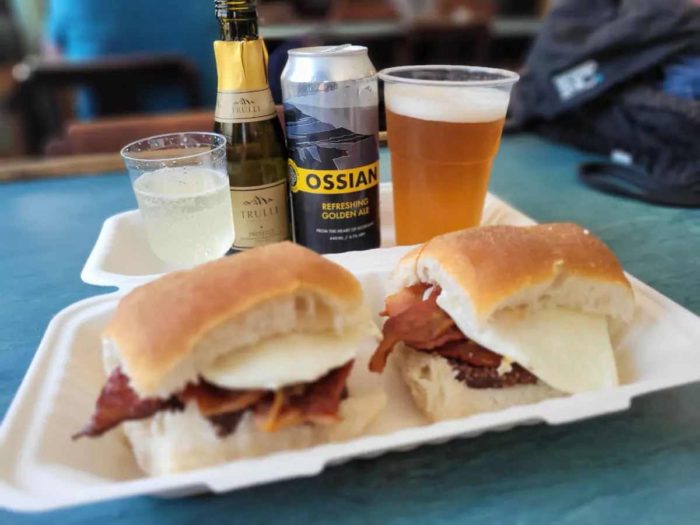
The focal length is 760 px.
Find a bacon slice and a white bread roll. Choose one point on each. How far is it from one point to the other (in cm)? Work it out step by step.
Bacon slice: at (122, 406), depth ≈ 37.1 cm
White bread roll: at (224, 328), depth ≈ 37.1 cm
Gap in the image plane ≈ 6.3 cm
Depth gap = 37.1 − 37.1 = 0.0 cm
Straight-line distance = √(gap in the image plane² + depth gap²) = √(6.3² + 0.0²) = 6.3 cm
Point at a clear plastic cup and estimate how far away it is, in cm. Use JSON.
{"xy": [441, 144], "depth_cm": 52.1}
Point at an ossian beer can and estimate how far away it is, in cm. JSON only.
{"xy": [332, 147], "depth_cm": 49.7}
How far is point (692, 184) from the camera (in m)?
0.70
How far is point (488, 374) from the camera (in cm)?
41.3
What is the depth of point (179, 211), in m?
0.51
